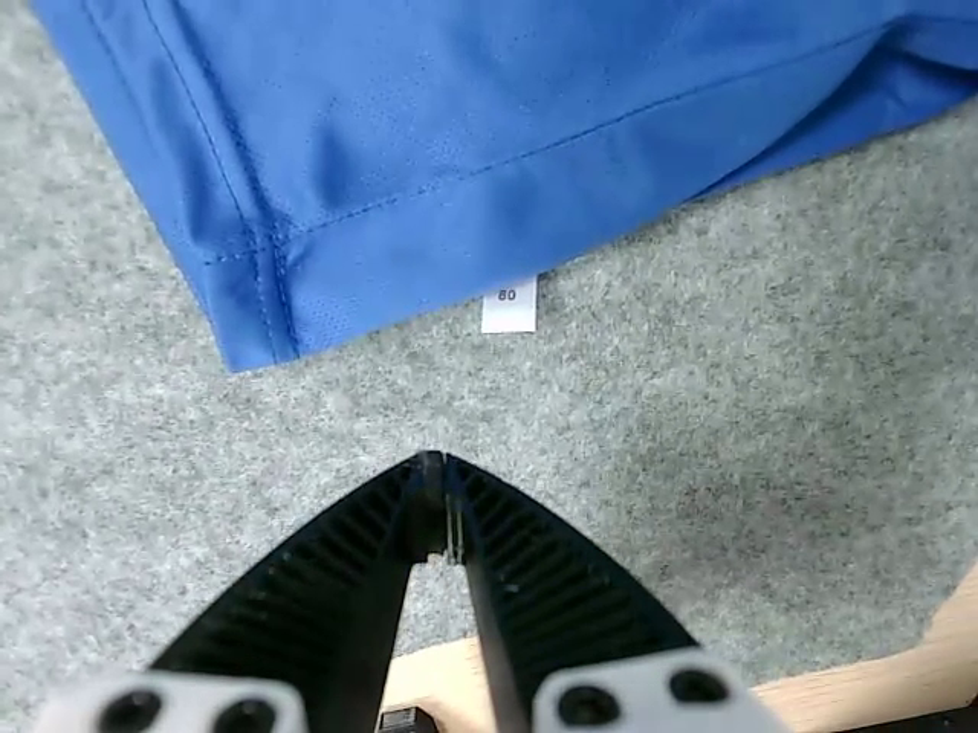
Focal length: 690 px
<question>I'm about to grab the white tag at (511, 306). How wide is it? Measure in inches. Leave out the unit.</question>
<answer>0.6</answer>
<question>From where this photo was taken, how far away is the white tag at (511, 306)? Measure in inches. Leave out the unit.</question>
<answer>7.2</answer>
